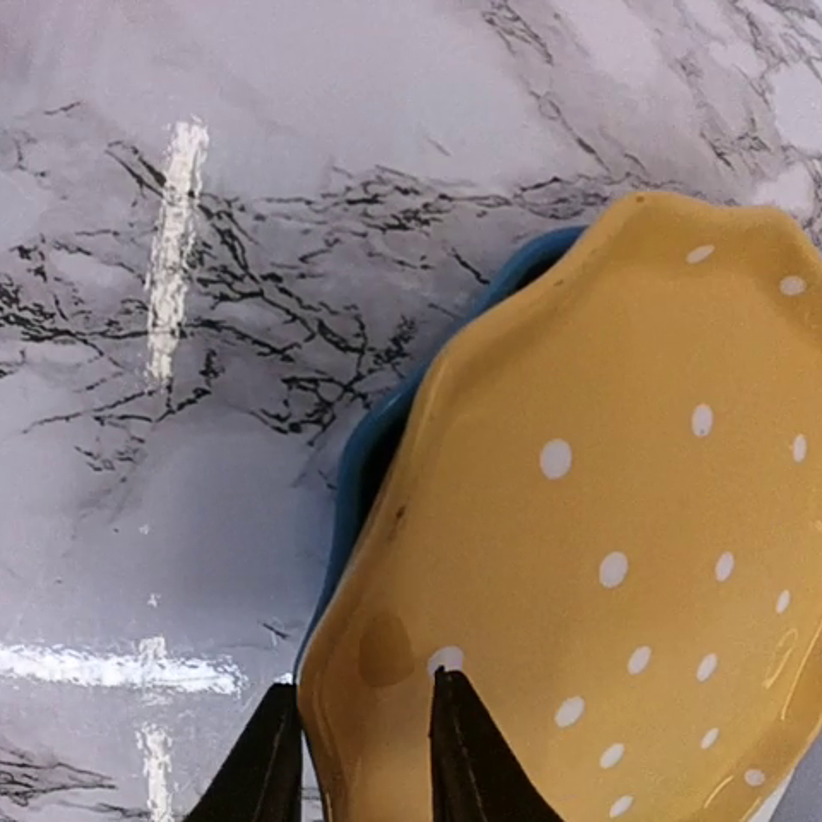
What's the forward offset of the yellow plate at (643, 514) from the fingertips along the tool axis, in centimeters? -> Still 4 centimeters.
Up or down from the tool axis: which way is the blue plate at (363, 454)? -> Move up.
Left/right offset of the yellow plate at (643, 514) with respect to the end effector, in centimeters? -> Looks like 7 centimeters right.
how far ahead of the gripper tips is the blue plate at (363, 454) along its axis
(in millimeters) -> About 50 millimeters, forward only.
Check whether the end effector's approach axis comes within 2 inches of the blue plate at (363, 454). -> Yes
